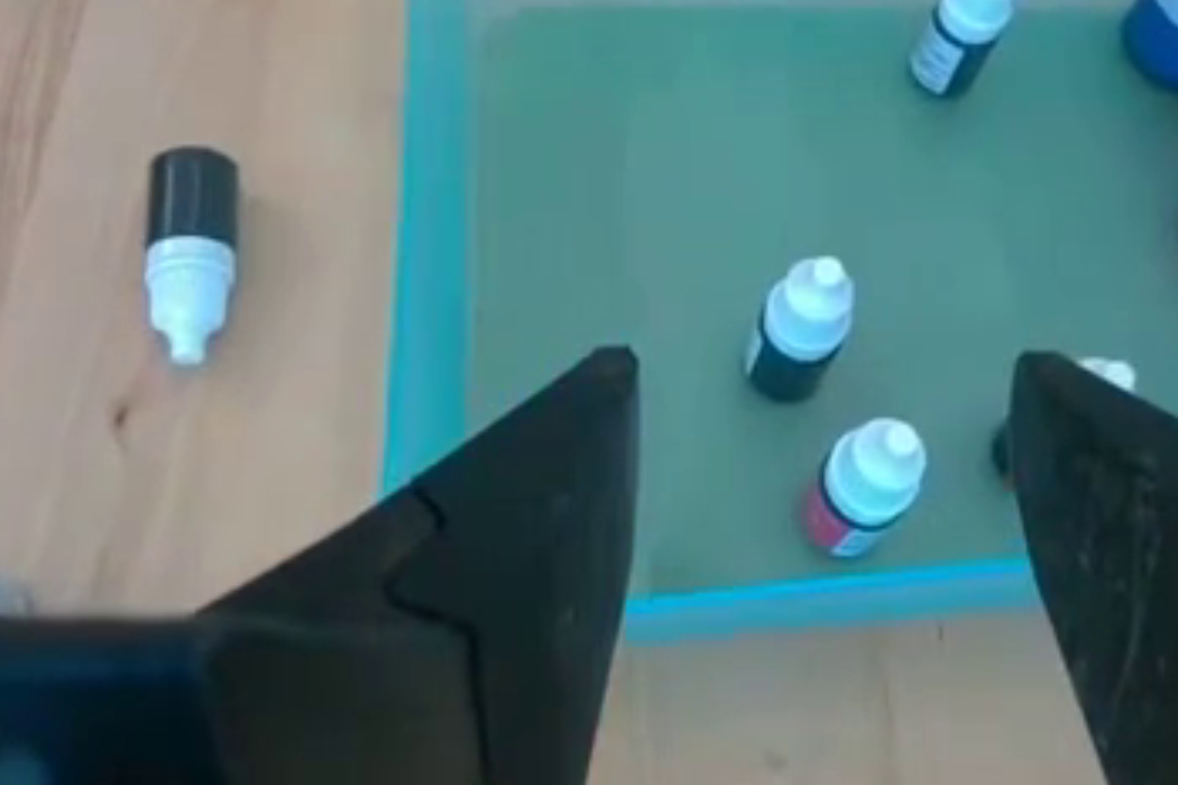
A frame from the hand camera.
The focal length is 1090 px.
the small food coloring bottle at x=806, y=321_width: 1.8 cm
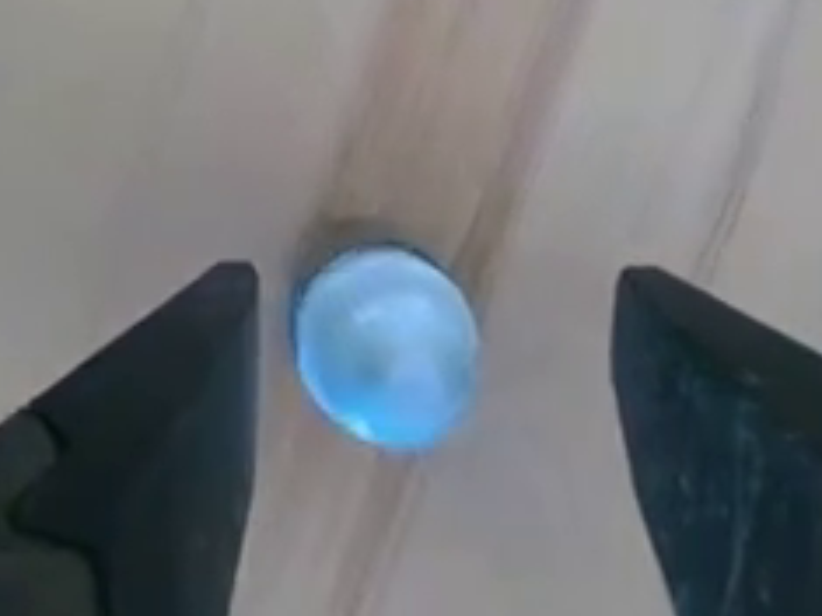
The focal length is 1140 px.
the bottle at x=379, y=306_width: 1.8 cm
